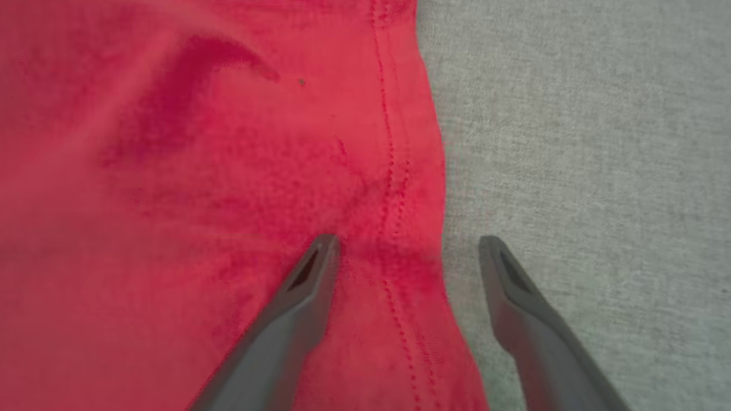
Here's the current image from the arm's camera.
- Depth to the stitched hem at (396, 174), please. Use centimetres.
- The camera is 11.0 cm from the stitched hem at (396, 174).
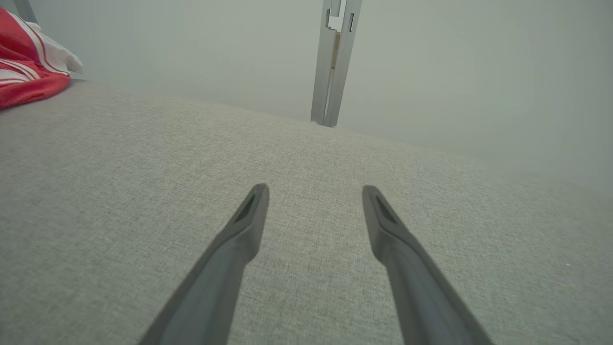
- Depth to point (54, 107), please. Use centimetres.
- The camera is 28.9 cm from point (54, 107).
